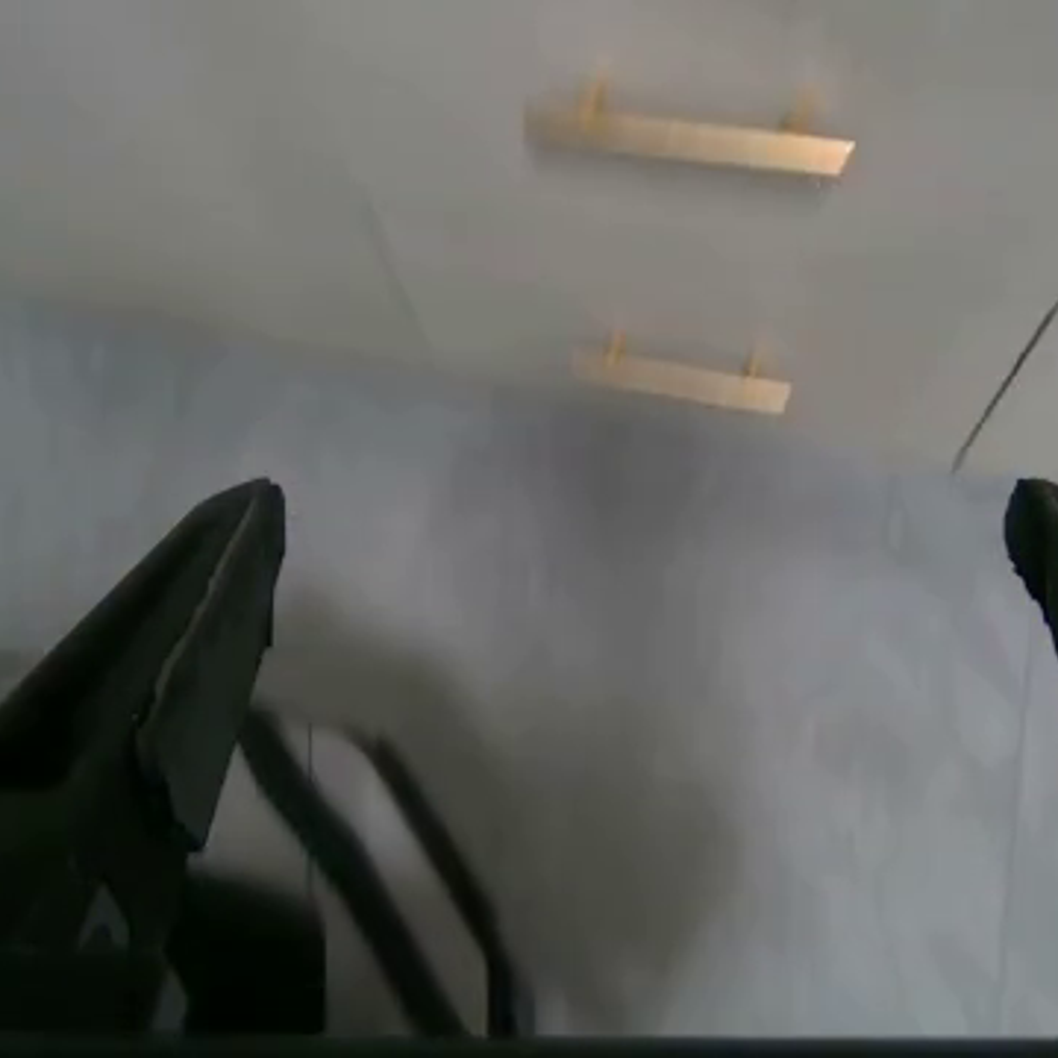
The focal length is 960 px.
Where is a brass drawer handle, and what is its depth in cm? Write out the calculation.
Location: (589, 127)
Endpoints: (533, 109), (855, 146)
Apparent size = √((855 − 533)² + (146 − 109)²) = 324 px
Actual size ≈ 14.2 cm
Distance = focal length × actual size ÷ apparent size = 960 × 14.2 ÷ 324 = 42.1 cm
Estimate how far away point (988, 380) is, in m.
0.540
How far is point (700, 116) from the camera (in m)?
0.412
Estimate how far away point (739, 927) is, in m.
0.710
